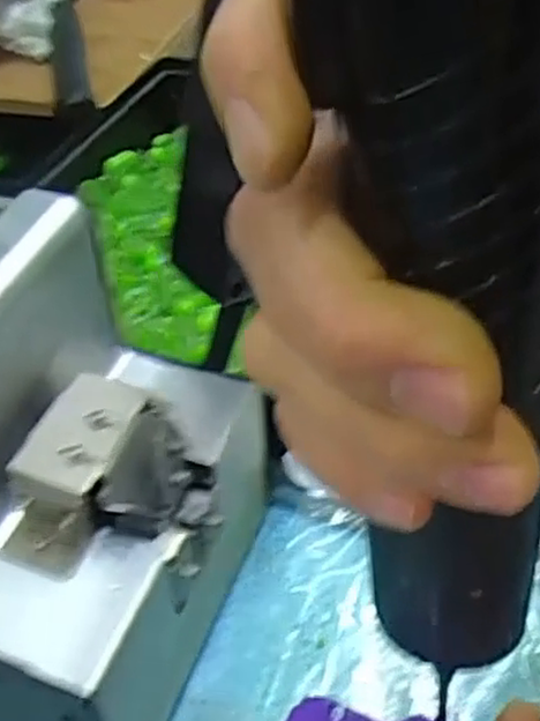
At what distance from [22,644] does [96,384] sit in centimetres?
8.2

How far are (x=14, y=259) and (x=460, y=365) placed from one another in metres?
0.17

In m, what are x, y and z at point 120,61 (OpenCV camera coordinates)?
(-0.101, -0.199, 0.562)

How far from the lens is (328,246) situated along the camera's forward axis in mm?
127

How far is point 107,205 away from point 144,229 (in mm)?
29

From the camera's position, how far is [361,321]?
12.2 centimetres

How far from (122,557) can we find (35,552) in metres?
0.03

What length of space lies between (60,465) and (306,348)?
13.5 centimetres

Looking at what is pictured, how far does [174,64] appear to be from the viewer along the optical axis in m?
0.53

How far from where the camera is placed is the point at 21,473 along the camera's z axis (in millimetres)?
238

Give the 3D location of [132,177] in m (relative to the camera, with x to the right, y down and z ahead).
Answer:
(-0.081, -0.107, 0.491)

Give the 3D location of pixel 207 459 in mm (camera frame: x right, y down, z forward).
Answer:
(-21, 32, 273)

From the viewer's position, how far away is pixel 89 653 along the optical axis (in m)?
0.22

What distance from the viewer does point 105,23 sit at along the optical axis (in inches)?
23.66

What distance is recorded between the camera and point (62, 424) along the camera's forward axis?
0.25m

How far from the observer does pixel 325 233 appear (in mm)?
128

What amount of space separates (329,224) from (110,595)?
15.0 centimetres

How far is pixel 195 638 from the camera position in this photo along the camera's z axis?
30.3 cm
